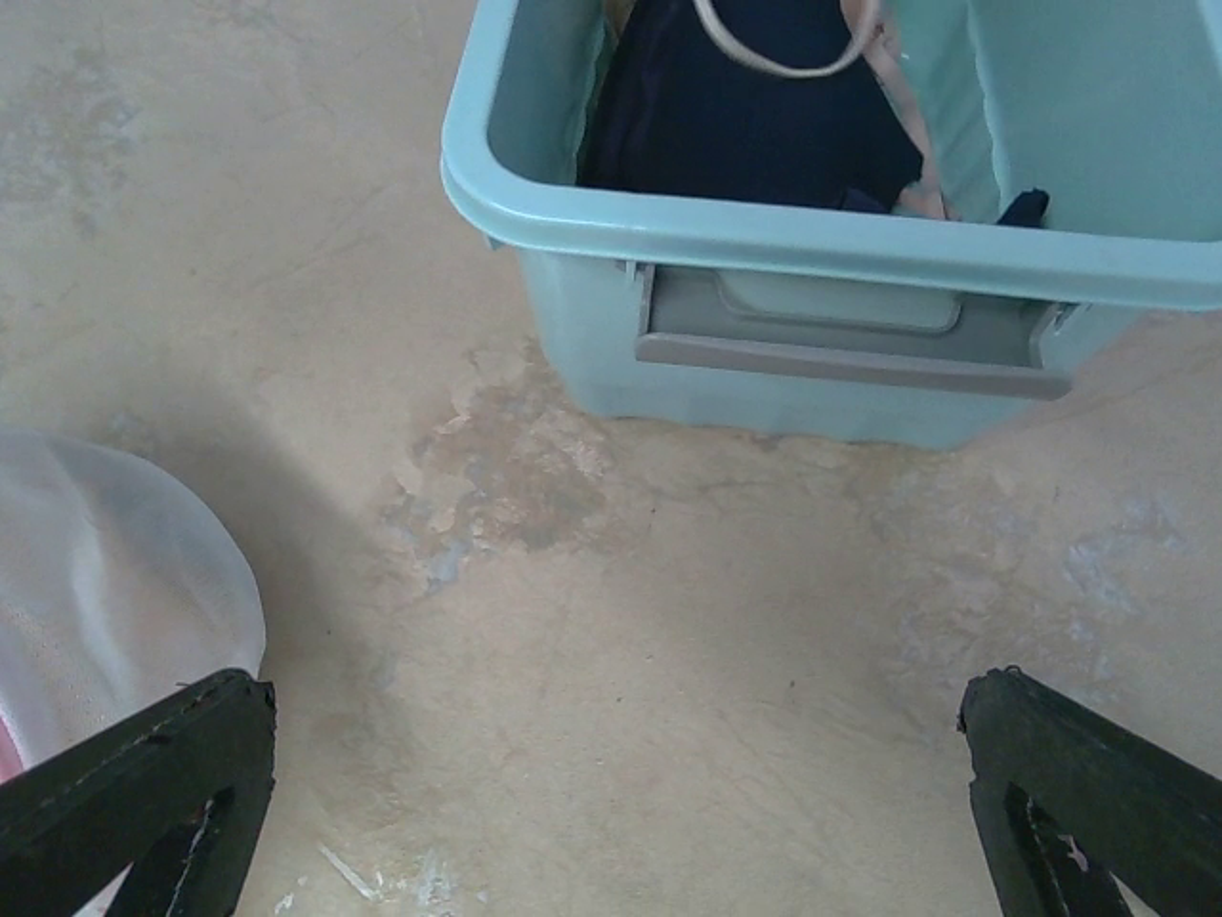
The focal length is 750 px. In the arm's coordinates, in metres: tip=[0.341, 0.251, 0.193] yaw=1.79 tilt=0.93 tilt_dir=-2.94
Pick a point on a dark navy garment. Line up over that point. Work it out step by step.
Dark navy garment: at (690, 125)
Going straight down, the gripper lands at: (605, 789)
Error right in the image ≈ 0.031 m
Error up in the image ≈ 0.242 m
Image right, in the arm's axes = (cos(yaw), sin(yaw)) = (cos(1.79), sin(1.79)) = (-0.217, 0.976)
Image up, in the arm's axes = (-sin(yaw), cos(yaw)) = (-0.976, -0.217)
Move = error right × image right + error up × image up = 0.031 × (-0.217, 0.976) + 0.242 × (-0.976, -0.217) = (-0.243, -0.022) m
Target = tip + move = (0.341, 0.251) + (-0.243, -0.022) = (0.098, 0.229) m
Distance to move = √((-0.243)² + (-0.022)²) = 0.244 m
Lined up before moving (within 0.02 m)? 0.244 ≥ 0.02, so no
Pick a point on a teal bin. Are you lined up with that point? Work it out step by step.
Teal bin: at (770, 319)
Going straight down, the gripper lands at: (605, 789)
Error right in the image ≈ 0.041 m
Error up in the image ≈ 0.105 m
Image right, in the arm's axes = (cos(yaw), sin(yaw)) = (cos(1.79), sin(1.79)) = (-0.217, 0.976)
Image up, in the arm's axes = (-sin(yaw), cos(yaw)) = (-0.976, -0.217)
Move = error right × image right + error up × image up = 0.041 × (-0.217, 0.976) + 0.105 × (-0.976, -0.217) = (-0.111, 0.017) m
Target = tip + move = (0.341, 0.251) + (-0.111, 0.017) = (0.230, 0.268) m
Distance to move = √((-0.111)² + 0.017²) = 0.112 m
Lined up (within 0.02 m)? 0.112 ≥ 0.02, so no
